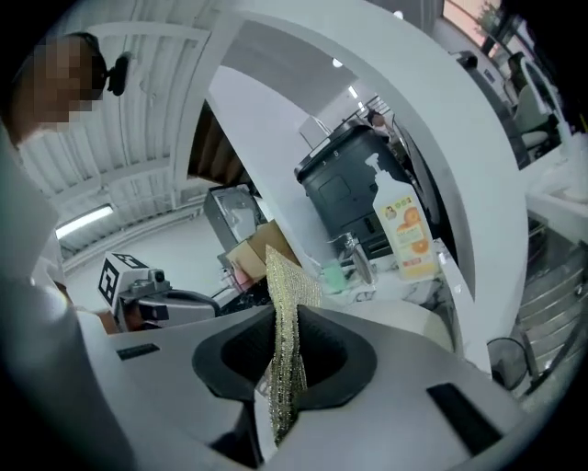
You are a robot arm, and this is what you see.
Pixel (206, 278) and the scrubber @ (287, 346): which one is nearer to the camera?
The scrubber @ (287, 346) is nearer.
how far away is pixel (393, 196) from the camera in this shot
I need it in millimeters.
Roughly 253 millimeters.
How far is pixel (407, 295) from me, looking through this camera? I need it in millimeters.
Close to 284 millimeters.
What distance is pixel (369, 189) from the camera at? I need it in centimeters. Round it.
Estimated at 62 centimeters.
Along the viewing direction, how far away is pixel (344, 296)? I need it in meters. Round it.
Somewhere near 0.42 meters.
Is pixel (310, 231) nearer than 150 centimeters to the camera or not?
yes
